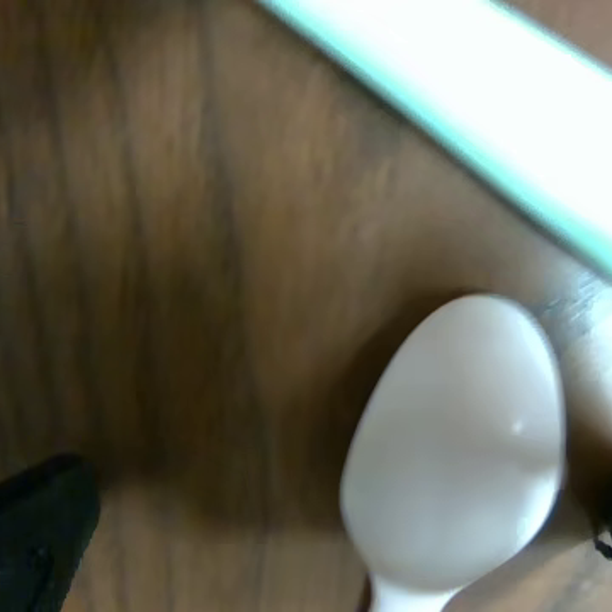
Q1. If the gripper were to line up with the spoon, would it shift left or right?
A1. The spoon? right.

